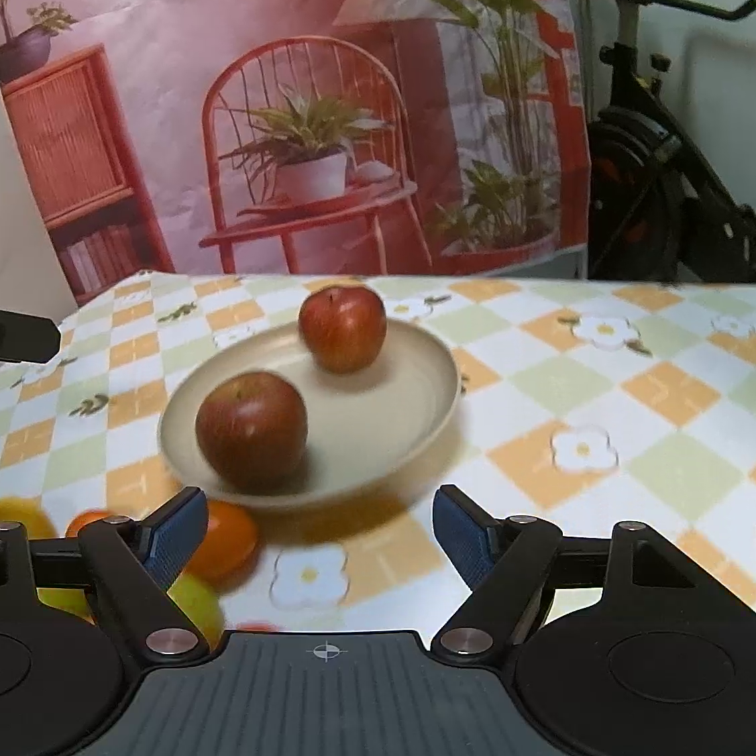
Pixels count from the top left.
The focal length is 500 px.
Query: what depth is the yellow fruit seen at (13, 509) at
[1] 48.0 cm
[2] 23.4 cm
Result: 2
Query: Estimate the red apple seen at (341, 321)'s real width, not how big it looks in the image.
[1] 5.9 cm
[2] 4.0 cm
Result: 1
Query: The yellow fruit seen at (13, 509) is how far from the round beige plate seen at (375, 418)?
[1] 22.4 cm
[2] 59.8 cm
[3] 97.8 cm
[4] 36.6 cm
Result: 1
